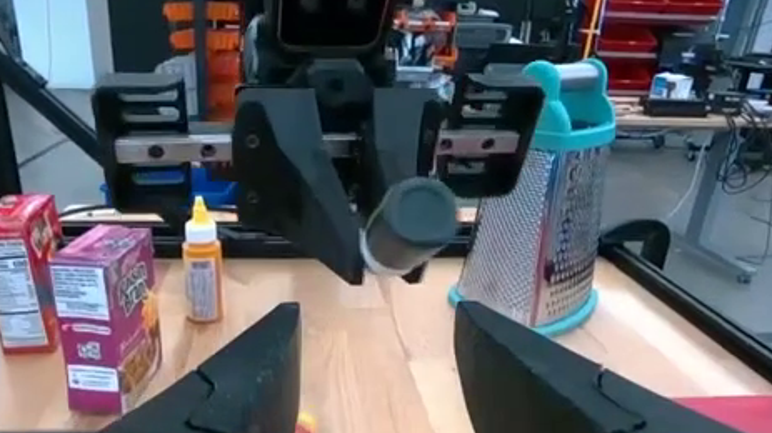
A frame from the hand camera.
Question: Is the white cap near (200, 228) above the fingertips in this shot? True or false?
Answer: true

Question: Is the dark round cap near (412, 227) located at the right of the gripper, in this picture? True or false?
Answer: true

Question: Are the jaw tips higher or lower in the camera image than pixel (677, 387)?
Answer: higher

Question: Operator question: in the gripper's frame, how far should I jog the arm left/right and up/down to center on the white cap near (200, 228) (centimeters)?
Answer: 12.1 centimeters to the left; 11.2 centimeters down

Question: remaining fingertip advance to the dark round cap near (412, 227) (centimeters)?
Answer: 2.4 centimeters

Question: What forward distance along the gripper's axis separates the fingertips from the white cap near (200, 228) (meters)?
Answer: 0.358 meters

